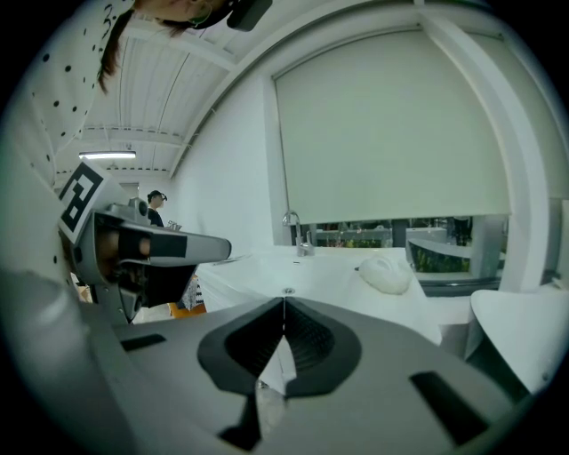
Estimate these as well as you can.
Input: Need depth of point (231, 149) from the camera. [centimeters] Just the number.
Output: 117.5
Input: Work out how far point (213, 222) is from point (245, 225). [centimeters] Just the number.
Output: 64.6
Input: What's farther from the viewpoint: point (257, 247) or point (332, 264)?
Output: point (257, 247)
